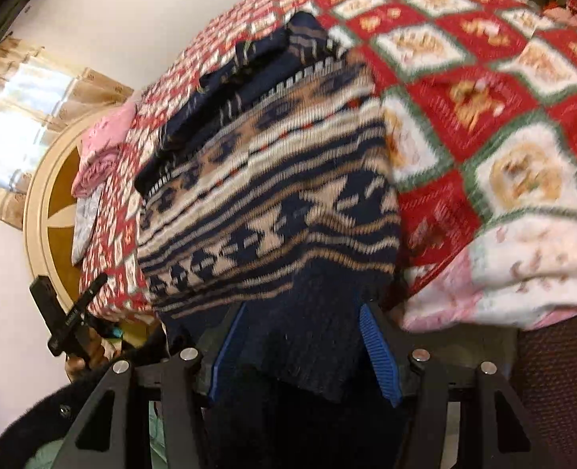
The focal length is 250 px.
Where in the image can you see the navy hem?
[311,346]

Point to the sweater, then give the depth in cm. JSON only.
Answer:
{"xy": [269, 191], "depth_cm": 25.5}

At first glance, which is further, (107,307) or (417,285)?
(107,307)

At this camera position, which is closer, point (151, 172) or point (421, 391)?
point (421, 391)

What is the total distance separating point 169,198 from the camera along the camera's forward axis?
1.220 ft

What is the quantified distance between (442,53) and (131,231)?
0.651 m

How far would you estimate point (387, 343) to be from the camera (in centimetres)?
7.5

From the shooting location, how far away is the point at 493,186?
0.381 feet

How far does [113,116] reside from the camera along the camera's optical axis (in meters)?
1.146

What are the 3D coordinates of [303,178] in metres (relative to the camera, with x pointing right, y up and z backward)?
(0.014, 0.054, -0.230)

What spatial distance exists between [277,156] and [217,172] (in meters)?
0.101

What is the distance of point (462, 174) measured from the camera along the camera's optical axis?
0.152m

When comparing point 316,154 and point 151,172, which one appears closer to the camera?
point 316,154

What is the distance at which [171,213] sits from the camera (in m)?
0.362

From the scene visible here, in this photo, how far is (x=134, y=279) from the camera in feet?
1.488

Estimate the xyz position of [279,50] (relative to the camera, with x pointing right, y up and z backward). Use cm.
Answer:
(-1.8, 27.5, -29.0)

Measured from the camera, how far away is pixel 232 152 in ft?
0.969

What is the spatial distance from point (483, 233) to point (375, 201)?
0.089m

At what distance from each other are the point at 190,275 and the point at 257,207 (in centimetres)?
14.8
